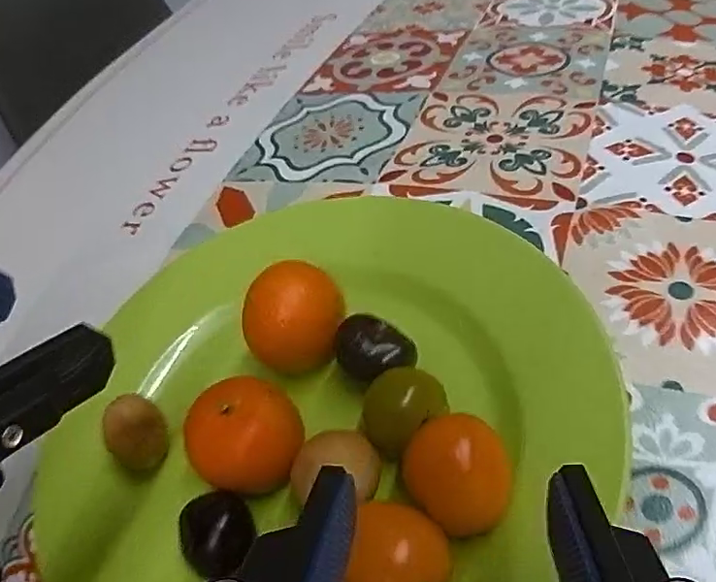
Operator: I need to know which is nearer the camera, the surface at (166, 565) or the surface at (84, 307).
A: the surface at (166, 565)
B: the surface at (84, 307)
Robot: A: the surface at (166, 565)
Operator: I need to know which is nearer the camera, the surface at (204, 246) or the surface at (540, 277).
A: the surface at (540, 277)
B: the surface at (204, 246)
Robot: A: the surface at (540, 277)
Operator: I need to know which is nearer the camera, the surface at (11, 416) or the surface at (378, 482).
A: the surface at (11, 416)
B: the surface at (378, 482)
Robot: A: the surface at (11, 416)
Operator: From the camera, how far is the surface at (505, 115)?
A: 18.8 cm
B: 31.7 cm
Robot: B: 31.7 cm
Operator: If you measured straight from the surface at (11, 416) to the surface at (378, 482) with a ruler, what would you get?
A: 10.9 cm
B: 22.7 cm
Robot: A: 10.9 cm
